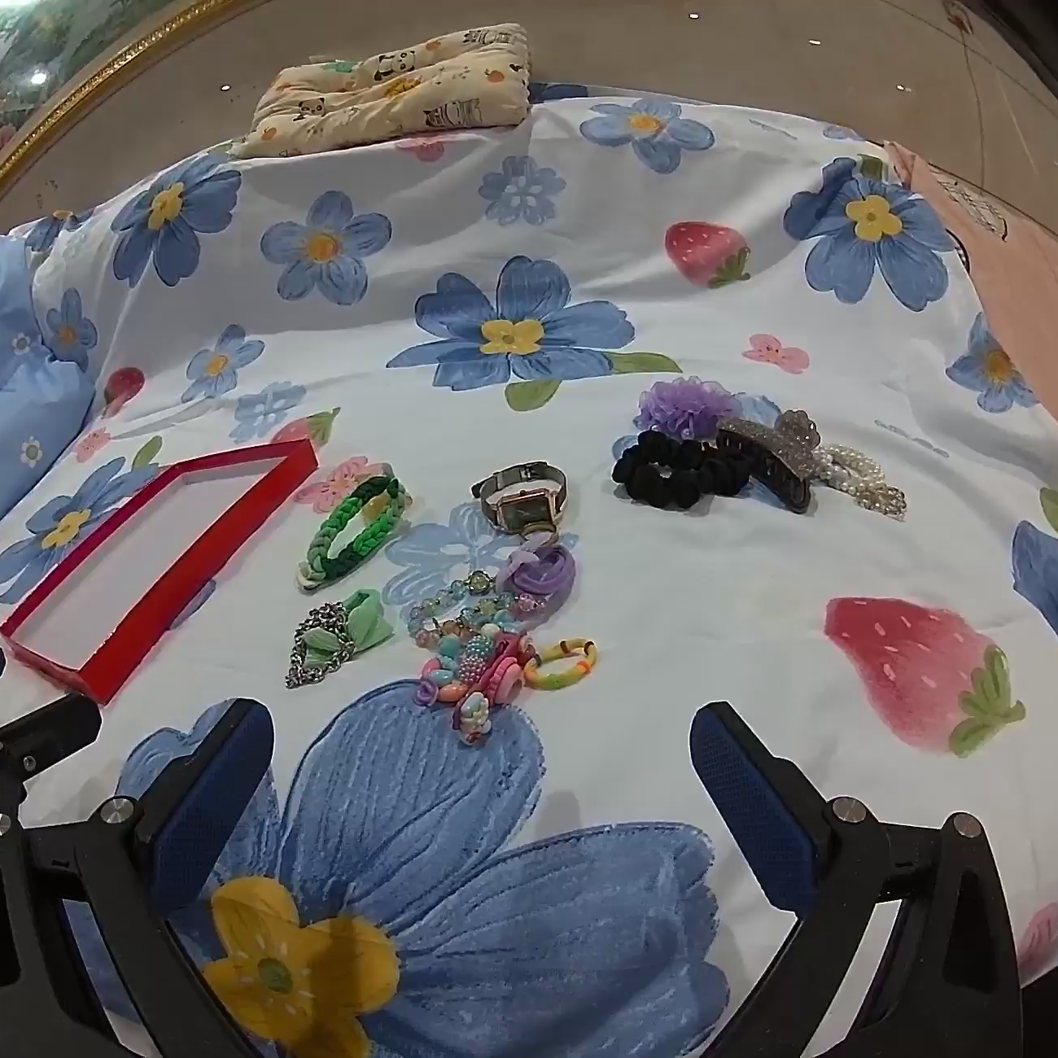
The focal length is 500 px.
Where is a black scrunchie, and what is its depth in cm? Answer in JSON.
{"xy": [671, 472], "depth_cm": 29.9}
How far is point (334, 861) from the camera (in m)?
0.146
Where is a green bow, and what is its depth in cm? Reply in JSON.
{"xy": [326, 638], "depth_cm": 23.5}
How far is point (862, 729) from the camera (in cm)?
14.5
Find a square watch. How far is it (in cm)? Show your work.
Pixel: (524, 497)
Edge pixels: (479, 503), (567, 495)
Size in the image = √((567 − 479)² + (503 − 495)²) = 88 px
True size ≈ 5.6 cm
Depth = focal length × true size ÷ size in the image = 500 × 5.6 ÷ 88 = 31.8 cm
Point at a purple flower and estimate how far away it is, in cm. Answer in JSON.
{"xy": [682, 407], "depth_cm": 35.2}
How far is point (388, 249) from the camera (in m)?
0.568
